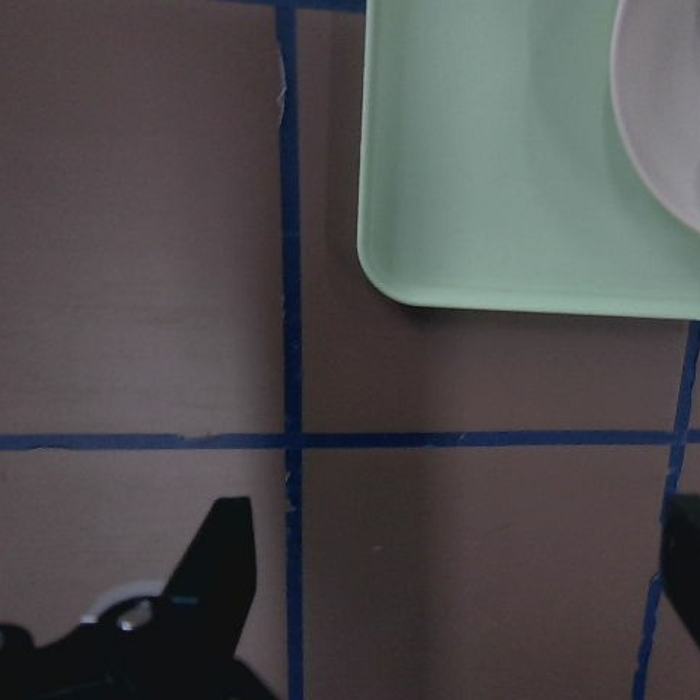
- fingertip-to-plate at pixel <668, 44> displacement (meters; use signs: + is right and up and forward): +0.119, +0.152, +0.233
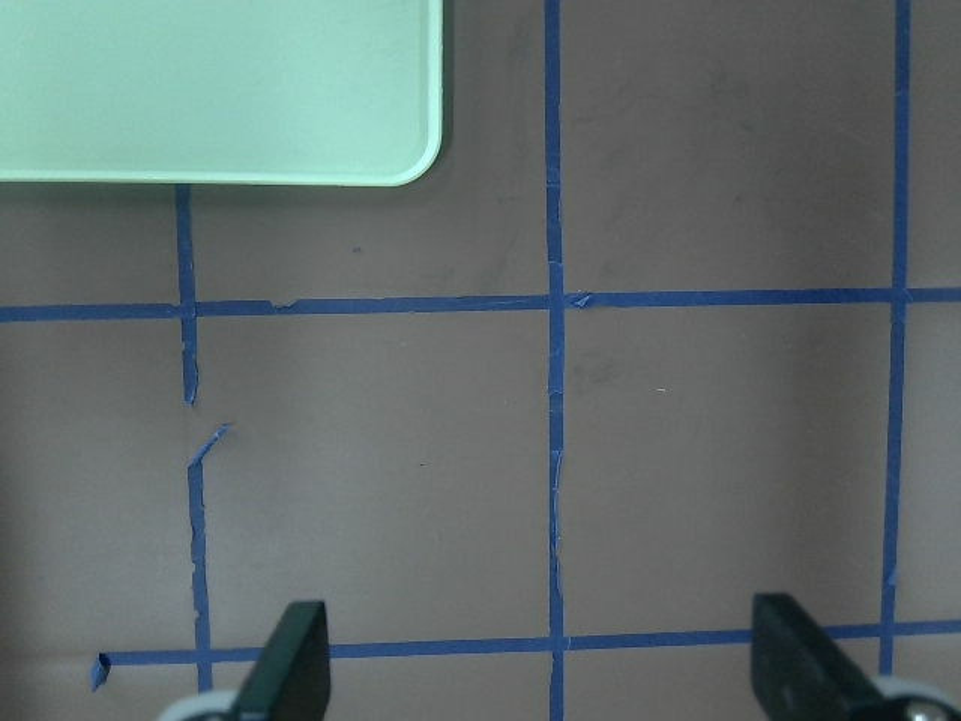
- fingertip-to-tray at pixel <135, 90> displacement (meters; positive means right and up and forward): -0.238, +0.202, +0.306
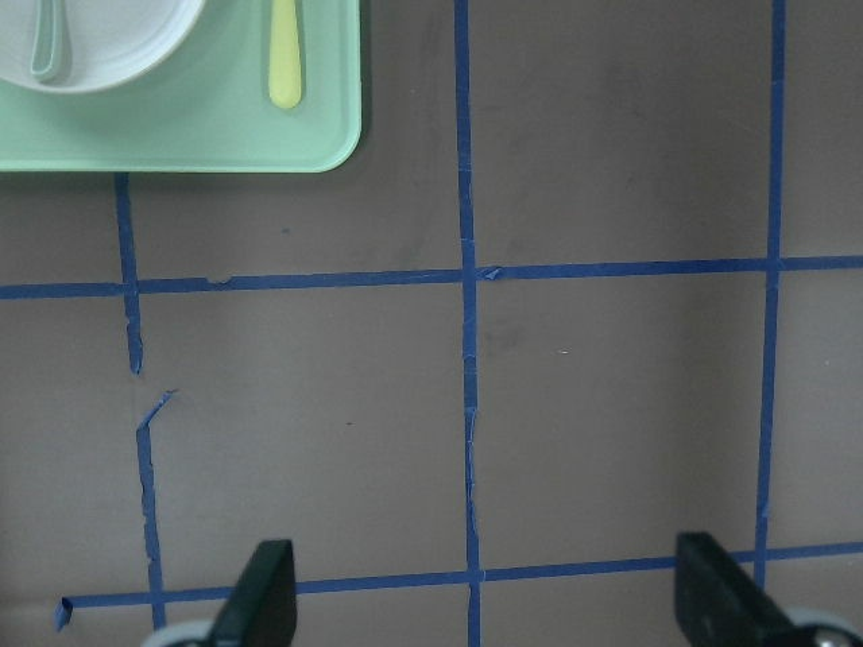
- fingertip-to-tray at pixel <198, 113> displacement (meters; use signs: + is right and up and forward): -0.179, +0.176, +0.296
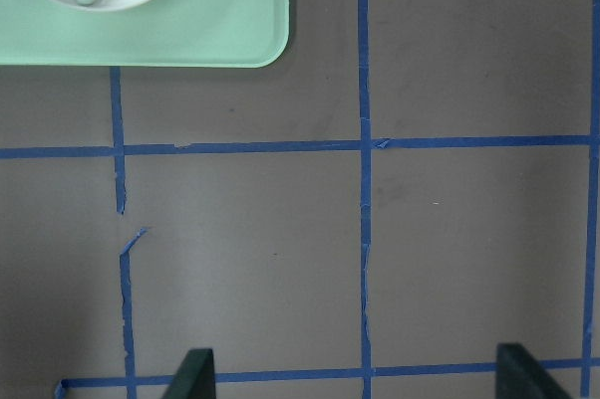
- fingertip-to-tray at pixel <223, 15> displacement (meters; positive means right and up and forward): -0.106, +0.197, +0.310
